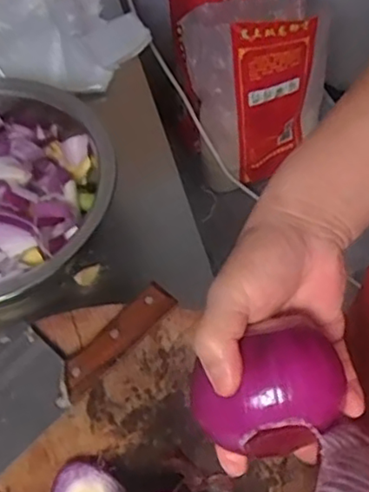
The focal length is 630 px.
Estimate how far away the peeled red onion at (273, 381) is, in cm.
38.9
